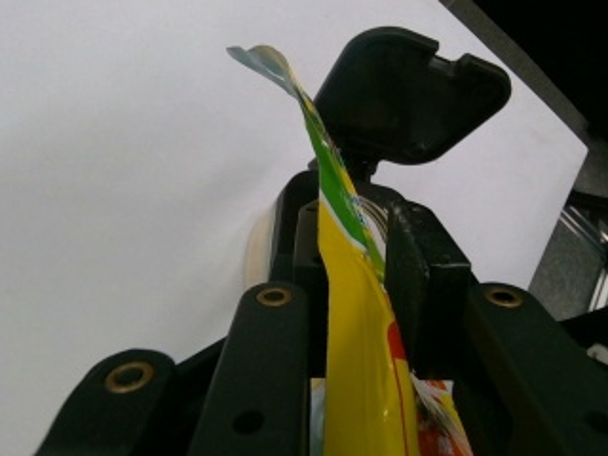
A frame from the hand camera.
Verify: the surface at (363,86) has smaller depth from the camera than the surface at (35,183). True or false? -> true
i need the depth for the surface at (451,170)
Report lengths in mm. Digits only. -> 343
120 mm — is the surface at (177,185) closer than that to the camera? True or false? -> false
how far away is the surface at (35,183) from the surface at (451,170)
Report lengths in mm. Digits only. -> 297
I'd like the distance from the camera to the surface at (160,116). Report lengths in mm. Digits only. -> 274
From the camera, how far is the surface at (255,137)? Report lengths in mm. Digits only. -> 293
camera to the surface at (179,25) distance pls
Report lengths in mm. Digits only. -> 293
